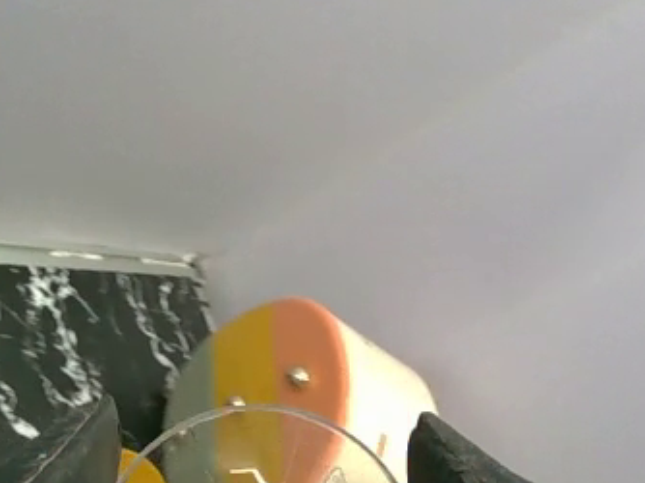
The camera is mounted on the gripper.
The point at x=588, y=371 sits 77 cm from the camera.
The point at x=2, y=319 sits 71 cm from the camera.
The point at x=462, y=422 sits 84 cm from the camera.
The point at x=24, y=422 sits 67 cm from the camera.
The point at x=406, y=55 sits 78 cm from the camera.
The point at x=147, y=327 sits 87 cm from the camera.
